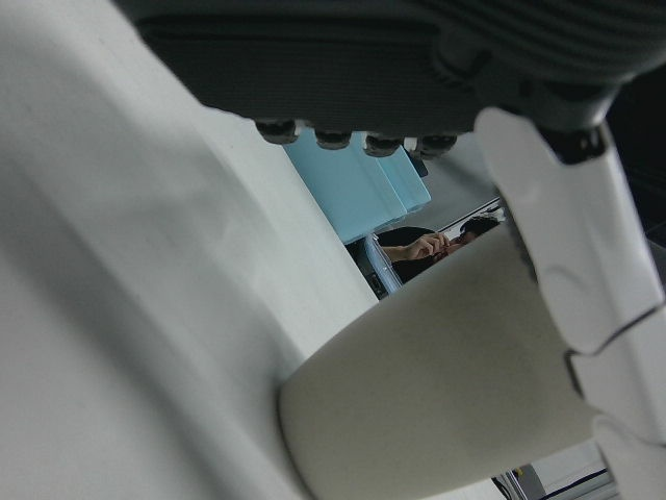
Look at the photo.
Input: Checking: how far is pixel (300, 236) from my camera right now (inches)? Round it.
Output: 15 in, roughly.
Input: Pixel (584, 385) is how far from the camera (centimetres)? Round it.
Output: That's 9 cm.
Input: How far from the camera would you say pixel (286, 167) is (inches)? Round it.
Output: That's 19 in.
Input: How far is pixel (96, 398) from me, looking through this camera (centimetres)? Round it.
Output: 10 cm from the camera.
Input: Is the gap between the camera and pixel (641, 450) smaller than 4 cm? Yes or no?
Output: no
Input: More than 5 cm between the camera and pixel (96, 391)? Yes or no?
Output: yes
